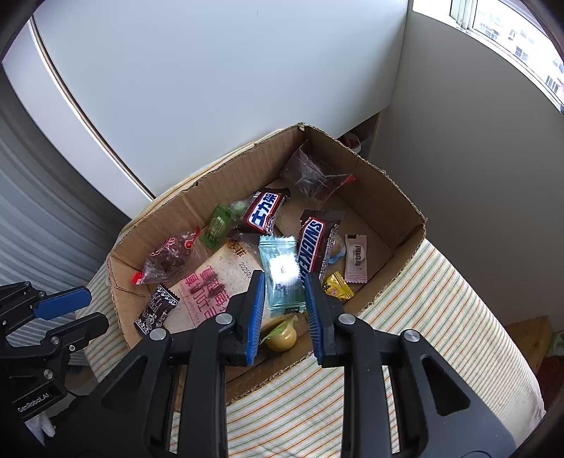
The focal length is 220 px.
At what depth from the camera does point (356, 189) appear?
214mm

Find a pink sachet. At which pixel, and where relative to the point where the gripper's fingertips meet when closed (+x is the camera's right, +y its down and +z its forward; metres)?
(356, 259), offset (0.074, 0.000, 0.082)

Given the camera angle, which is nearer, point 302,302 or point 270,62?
point 302,302

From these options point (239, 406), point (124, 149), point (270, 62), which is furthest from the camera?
point (270, 62)

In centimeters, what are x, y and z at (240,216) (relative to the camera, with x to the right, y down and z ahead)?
(-4.3, -0.7, 22.0)

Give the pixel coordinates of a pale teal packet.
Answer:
(282, 261)

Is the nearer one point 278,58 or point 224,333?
point 224,333

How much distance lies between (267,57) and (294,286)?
0.871 ft

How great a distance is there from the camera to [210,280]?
0.18 meters

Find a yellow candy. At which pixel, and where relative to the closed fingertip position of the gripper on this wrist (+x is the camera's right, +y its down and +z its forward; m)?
(338, 287), offset (0.053, 0.025, 0.070)

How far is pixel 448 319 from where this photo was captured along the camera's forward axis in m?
0.17

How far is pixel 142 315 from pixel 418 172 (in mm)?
745

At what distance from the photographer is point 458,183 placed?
18.25 inches

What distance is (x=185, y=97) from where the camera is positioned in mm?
192

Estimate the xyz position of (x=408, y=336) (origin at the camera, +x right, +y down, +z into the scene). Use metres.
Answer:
(0.048, 0.044, 0.065)

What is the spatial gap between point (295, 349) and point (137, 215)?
24.5 centimetres

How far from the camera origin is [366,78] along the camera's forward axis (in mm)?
368

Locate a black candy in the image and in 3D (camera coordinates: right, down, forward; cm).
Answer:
(156, 310), at (-11.6, 8.0, 16.5)

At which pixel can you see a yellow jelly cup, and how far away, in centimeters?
[282, 336], 16.1 centimeters

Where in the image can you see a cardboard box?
[246, 169]

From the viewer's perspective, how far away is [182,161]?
0.25 metres

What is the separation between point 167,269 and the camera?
194 mm

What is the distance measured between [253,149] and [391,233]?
6.42 inches
